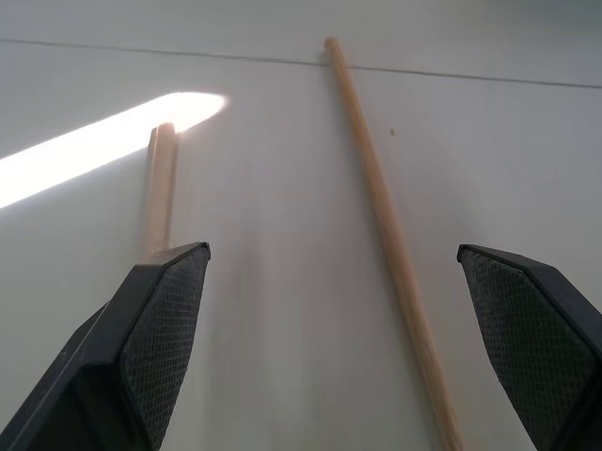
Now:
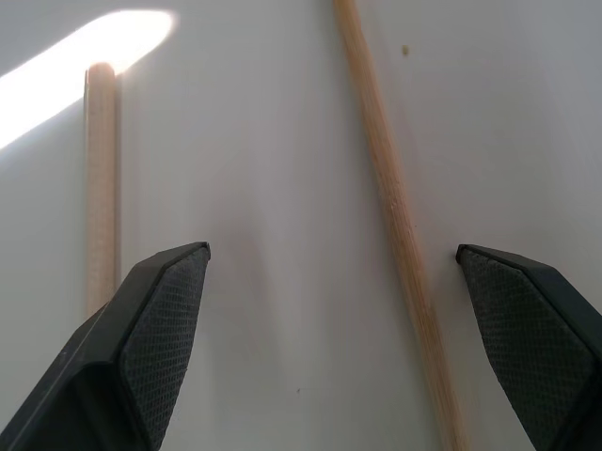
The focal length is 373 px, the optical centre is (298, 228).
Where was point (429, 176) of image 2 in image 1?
[419, 222]
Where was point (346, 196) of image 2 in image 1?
[357, 233]
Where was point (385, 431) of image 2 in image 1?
[391, 416]
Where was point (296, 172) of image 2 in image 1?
[319, 214]
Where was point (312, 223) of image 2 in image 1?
[331, 250]
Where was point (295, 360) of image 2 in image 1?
[315, 356]
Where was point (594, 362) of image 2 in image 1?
on the gripper
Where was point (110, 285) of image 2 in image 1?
hidden
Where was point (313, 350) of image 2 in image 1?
[331, 349]
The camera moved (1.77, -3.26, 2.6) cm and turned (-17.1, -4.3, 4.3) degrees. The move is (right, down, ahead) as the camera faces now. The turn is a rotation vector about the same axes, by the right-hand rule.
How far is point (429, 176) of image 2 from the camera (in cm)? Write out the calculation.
Match in image 1: (419, 222)
Lens distortion: small
Without the rotation = (419, 222) rotated by (17.1, 4.3, -4.3) degrees = (454, 94)
Disparity in y = 94 − 176 = -82 px
Pixels from centre = 94 − 228 = -134 px
Depth = (focal length × move down − pixels from centre × move ahead) / disparity = (373 × (-3.26) − (-134) × 2.6) / (-82) = (-1215.98 − (-348.4)) / (-82) = -867.58 / (-82) = 10.6 cm
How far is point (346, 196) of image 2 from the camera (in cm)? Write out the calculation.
Match in image 1: (357, 233)
Lens distortion: small
Without the rotation = (357, 233) rotated by (17.1, 4.3, -4.3) degrees = (385, 112)
Disparity in y = 112 − 196 = -84 px
Pixels from centre = 112 − 228 = -116 px
Depth = (focal length × move down − pixels from centre × move ahead) / disparity = (373 × (-3.26) − (-116) × 2.6) / (-84) = (-1215.98 − (-301.6)) / (-84) = -914.38 / (-84) = 10.9 cm
